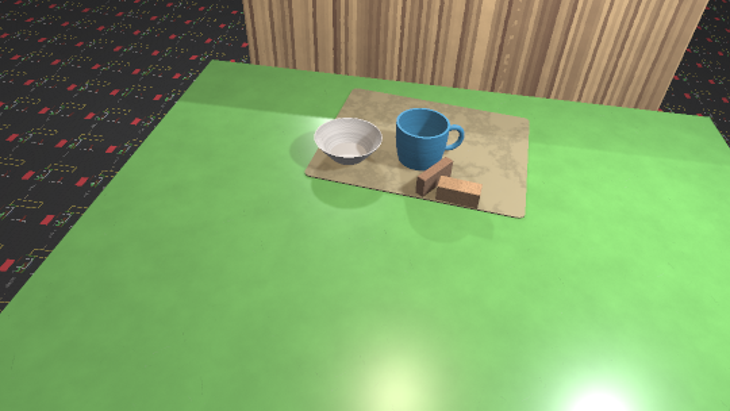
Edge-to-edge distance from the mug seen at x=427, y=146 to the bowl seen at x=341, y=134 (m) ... 0.023 meters
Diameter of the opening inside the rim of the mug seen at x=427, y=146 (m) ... 0.084 meters
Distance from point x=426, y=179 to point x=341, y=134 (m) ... 0.203 meters
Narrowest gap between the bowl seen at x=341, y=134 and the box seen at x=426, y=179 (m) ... 0.091 meters
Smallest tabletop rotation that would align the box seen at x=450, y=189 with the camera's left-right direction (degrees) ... 17 degrees
